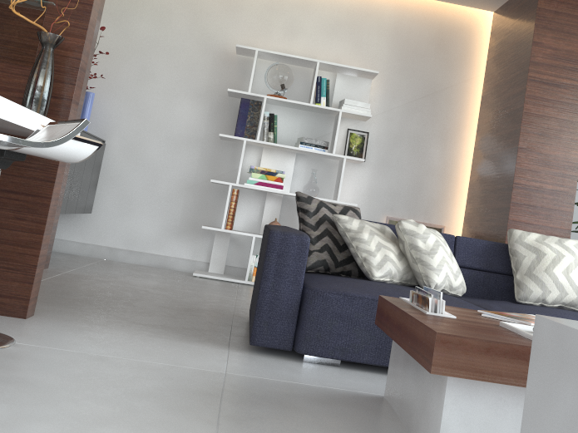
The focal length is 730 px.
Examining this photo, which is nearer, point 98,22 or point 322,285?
point 322,285

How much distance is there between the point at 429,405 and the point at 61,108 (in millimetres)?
1877

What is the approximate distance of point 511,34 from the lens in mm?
5438

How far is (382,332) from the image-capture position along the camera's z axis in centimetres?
299

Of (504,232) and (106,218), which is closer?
(504,232)

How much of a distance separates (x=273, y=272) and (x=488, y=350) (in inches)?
52.2

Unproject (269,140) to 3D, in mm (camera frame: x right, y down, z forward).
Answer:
(-152, -597, 5799)

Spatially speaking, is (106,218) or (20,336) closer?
(20,336)

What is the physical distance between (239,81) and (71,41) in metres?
3.05

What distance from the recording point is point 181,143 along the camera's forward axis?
597 cm

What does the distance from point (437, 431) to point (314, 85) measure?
4.11 meters

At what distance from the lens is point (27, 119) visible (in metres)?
2.40

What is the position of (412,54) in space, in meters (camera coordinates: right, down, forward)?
(1.05, -1.37, 6.07)

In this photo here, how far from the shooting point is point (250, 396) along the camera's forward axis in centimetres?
233

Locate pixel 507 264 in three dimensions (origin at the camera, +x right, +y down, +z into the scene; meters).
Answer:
(1.18, 0.26, 3.95)

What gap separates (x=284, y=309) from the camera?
302 centimetres

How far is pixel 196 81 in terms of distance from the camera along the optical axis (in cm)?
598

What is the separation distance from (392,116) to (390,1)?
3.26ft

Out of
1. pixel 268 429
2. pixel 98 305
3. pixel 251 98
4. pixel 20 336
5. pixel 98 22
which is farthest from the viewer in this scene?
pixel 251 98

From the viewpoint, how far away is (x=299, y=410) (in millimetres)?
2256

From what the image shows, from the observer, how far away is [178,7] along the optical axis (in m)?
5.96

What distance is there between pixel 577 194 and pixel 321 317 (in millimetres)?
3860

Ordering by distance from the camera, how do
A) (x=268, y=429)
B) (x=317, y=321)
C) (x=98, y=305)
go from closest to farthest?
1. (x=268, y=429)
2. (x=317, y=321)
3. (x=98, y=305)
